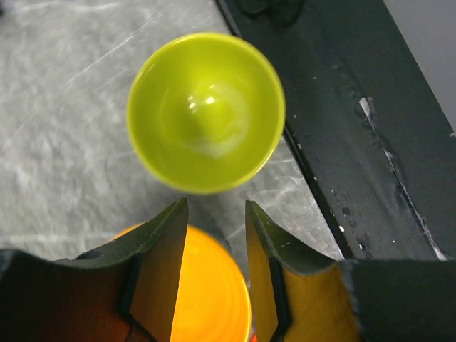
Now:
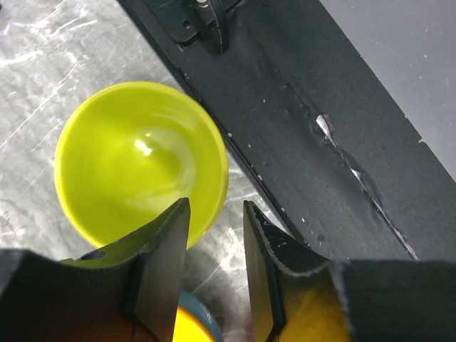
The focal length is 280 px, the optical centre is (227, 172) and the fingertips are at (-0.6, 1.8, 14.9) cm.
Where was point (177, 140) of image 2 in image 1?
[236, 97]
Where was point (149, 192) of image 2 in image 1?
[202, 139]
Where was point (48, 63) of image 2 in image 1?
[124, 15]
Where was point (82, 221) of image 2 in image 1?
[145, 152]
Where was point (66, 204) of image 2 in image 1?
[133, 137]
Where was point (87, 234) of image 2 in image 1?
[148, 163]
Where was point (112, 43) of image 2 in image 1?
[186, 5]
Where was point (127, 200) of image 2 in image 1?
[183, 142]
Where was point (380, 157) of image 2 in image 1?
[412, 144]
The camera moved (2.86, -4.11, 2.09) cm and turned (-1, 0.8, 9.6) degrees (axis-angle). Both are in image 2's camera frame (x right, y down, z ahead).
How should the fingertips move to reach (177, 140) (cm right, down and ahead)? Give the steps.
Same point in image 1: (236, 97)
Lens distortion: small
Without the rotation = (236, 97) rotated by (1, -0.8, -9.6) degrees = (219, 92)
Shift in y = 92 - 140 = -48 px
Pixels from centre = 92 - 172 = -80 px
Depth = (focal length * move down - pixels from centre * move ahead) / shift = (280 * (-4.11) - (-80) * 2.09) / (-48) = (-1150.8 - (-167.2)) / (-48) = -983.6 / (-48) = 20.5 cm
Right of the camera = (x - centre x) * depth / focal length = (177 - 227) * 20.5 / 280 = -3.7 cm
Down from the camera = (y - centre y) * depth / focal length = (140 - 172) * 20.5 / 280 = -2.3 cm
Offset = (right, down, depth) - fingertips = (-3.7, -2.3, 20.5) - (-0.6, 1.8, 14.9) = (-3.1, -4.1, 5.6) cm
If I closed now, would that point be between the fingertips? no
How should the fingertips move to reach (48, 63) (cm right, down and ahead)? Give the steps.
Same point in image 1: (124, 15)
Lens distortion: small
Without the rotation = (124, 15) rotated by (1, -0.8, -9.6) degrees = (93, 28)
Shift in x = 93 - 48 = 45 px
Pixels from centre = 93 - 227 = -134 px
Depth = (focal length * move right - pixels from centre * move ahead) / shift = (280 * 2.86 - (-134) * 2.09) / 45 = (800.8 - (-280.06)) / 45 = 1080.86 / 45 = 24.0 cm
Right of the camera: about -15.5 cm
Down from the camera: about -9.5 cm
Offset = (right, down, depth) - fingertips = (-15.5, -9.5, 24.0) - (-0.6, 1.8, 14.9) = (-14.9, -11.3, 9.1) cm
If I closed now, would that point be between the fingertips? no
